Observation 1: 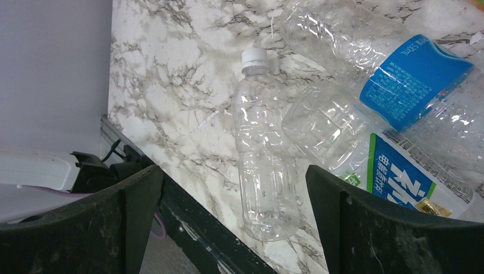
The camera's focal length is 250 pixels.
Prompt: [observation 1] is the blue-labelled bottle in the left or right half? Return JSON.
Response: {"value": "right"}

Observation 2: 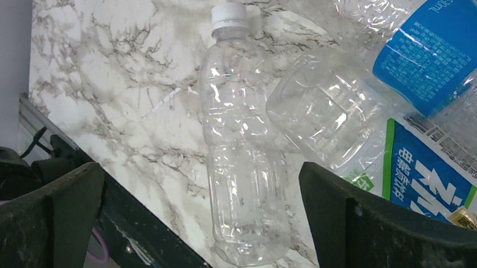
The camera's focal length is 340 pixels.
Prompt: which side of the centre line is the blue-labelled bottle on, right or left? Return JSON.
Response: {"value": "right"}

